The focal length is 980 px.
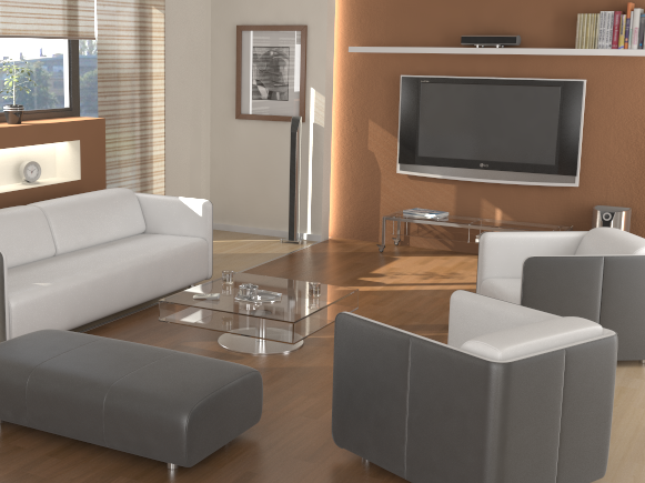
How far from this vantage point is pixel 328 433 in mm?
4643

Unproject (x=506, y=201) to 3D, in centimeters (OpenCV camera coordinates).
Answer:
(160, -35, 872)

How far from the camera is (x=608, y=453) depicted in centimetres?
455

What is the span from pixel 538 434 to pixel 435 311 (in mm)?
3084

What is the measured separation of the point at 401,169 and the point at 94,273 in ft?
12.2

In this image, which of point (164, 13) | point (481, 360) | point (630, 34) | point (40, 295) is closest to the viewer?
point (481, 360)

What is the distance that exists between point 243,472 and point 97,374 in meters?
0.78

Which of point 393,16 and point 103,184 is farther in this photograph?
point 393,16

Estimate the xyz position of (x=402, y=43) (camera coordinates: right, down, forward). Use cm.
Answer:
(71, -177, 889)

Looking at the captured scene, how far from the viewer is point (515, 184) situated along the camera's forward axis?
341 inches

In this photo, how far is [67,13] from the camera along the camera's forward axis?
24.5 feet

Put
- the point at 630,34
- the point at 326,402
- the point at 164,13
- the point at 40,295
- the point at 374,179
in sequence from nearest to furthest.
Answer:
1. the point at 326,402
2. the point at 40,295
3. the point at 630,34
4. the point at 164,13
5. the point at 374,179

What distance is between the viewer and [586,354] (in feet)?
12.9

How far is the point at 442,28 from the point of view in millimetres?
8710

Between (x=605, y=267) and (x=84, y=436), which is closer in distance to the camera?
(x=84, y=436)

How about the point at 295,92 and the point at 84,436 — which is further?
the point at 295,92

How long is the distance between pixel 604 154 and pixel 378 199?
2.05m

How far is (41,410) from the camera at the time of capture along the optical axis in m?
4.32

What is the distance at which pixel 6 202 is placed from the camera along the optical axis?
696 centimetres

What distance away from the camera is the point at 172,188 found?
9099 millimetres

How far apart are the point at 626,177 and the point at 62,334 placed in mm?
5182

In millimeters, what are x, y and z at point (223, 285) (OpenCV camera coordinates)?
(-623, 279, 6173)

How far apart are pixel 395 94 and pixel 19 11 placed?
11.5 feet
